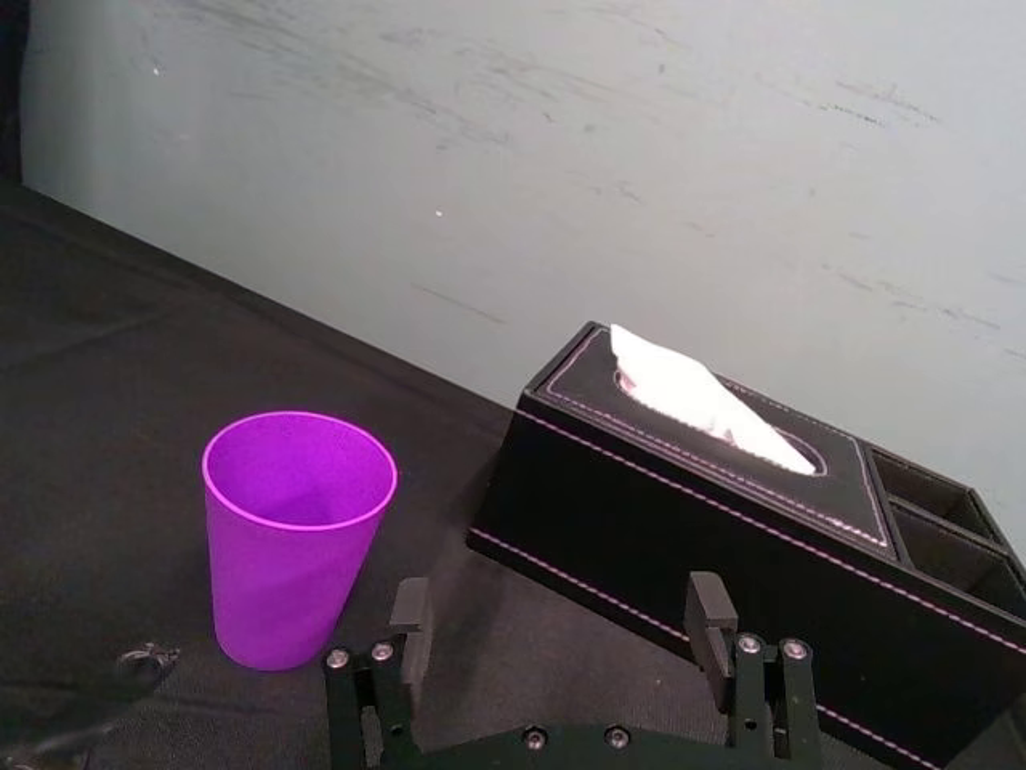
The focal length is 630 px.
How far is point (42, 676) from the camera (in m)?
0.208
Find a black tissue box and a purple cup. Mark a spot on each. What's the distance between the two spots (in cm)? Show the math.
Black tissue box: pixel (874, 560), depth ≈ 25.2 cm
Purple cup: pixel (300, 482), depth ≈ 25.0 cm
Offset across the image ≈ 23.2 cm
Depth offset = 25.2 - 25.0 = 0.2 cm
Straight-line distance = √(offset across the image² + depth offset²) = √(23.2² + 0.2²) = 23.2 cm
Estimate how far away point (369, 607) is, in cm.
27.3
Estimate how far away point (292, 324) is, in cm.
46.2
